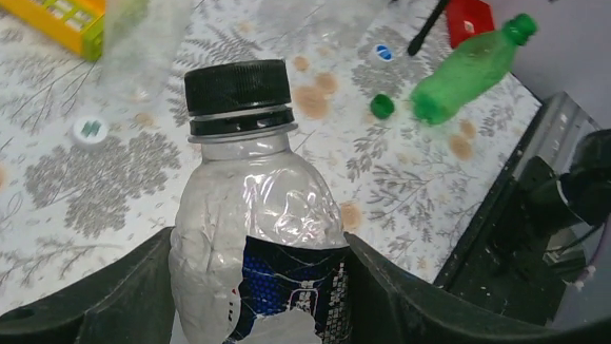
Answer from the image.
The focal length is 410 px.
- the bottle at (478, 64) grasp width: 5.9 cm
- true width of the white cap at (90, 131): 3.0 cm
- estimated depth of the bottle at (478, 64): 45.6 cm
- sensor-to-label at (287, 279) distance: 10.4 cm
